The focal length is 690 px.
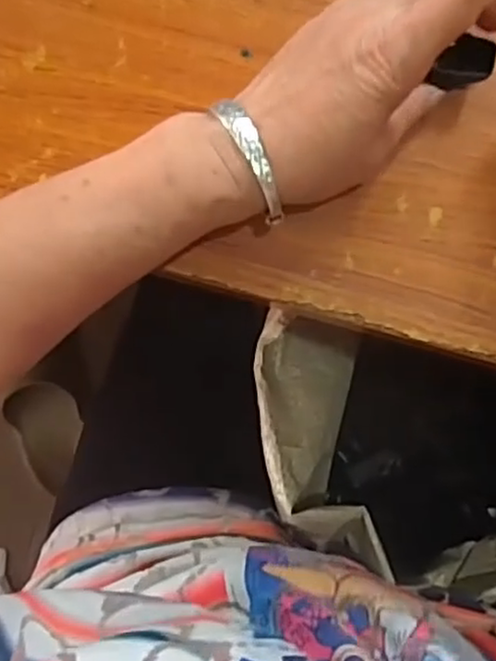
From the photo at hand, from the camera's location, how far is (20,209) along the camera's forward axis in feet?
0.953

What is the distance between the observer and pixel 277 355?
448 millimetres

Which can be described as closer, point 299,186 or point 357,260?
point 299,186

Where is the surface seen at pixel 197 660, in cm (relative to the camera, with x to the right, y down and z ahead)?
(-1.8, 11.8, 25.0)

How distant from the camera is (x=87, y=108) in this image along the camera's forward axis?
35.5 centimetres

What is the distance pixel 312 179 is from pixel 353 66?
1.94 inches

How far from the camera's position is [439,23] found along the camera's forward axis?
27.3 centimetres

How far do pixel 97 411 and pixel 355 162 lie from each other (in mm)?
279

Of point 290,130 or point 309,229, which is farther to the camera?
point 309,229

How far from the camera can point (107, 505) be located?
42.9 centimetres

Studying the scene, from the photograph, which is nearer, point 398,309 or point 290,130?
point 290,130

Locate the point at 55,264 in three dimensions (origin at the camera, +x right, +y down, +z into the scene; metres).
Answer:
(-0.078, -0.027, 0.281)

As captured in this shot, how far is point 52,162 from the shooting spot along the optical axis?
354 millimetres

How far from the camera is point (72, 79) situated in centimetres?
35.6

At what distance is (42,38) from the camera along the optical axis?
1.174ft

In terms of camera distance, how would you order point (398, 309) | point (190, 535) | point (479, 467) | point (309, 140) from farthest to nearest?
point (479, 467) → point (190, 535) → point (398, 309) → point (309, 140)

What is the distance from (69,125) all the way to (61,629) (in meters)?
0.240

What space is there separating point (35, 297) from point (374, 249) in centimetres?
16.6

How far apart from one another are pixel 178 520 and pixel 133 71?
258 mm

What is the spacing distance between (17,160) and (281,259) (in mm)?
145

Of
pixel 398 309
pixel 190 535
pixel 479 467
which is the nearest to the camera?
pixel 398 309

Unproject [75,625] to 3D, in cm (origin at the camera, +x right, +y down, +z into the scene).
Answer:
(-7.4, 12.7, 30.0)

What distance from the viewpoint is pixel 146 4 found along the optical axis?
0.358 m
